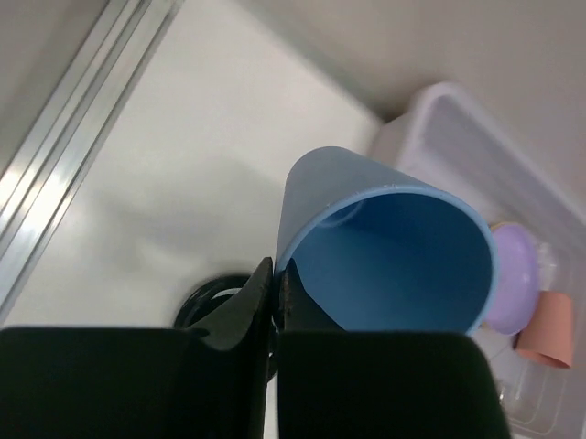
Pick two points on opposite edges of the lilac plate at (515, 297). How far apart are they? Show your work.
True size ≈ 20.0 cm
Edge pixels: (509, 335), (519, 225)
Size in the image = √((519 − 509)² + (335 − 225)²) = 110 px
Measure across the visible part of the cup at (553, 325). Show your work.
True size ≈ 14.2 cm
Edge pixels: (541, 362), (564, 293)
Size in the image = √((564 − 541)² + (362 − 293)²) = 73 px
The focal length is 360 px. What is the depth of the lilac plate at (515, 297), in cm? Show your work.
Distance = focal length × true size ÷ size in the image = 360 × 20.0 ÷ 110 = 65.5 cm
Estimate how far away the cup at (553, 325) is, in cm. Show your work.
Distance = focal length × true size ÷ size in the image = 360 × 14.2 ÷ 73 = 70.0 cm
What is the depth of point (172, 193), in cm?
39.5
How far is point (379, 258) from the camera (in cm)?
20.6
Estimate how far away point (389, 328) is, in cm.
16.9
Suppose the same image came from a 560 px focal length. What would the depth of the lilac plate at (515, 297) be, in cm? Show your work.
Distance = focal length × true size ÷ size in the image = 560 × 20.0 ÷ 110 = 101.8 cm
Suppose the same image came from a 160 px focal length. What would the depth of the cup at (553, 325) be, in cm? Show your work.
Distance = focal length × true size ÷ size in the image = 160 × 14.2 ÷ 73 = 31.1 cm
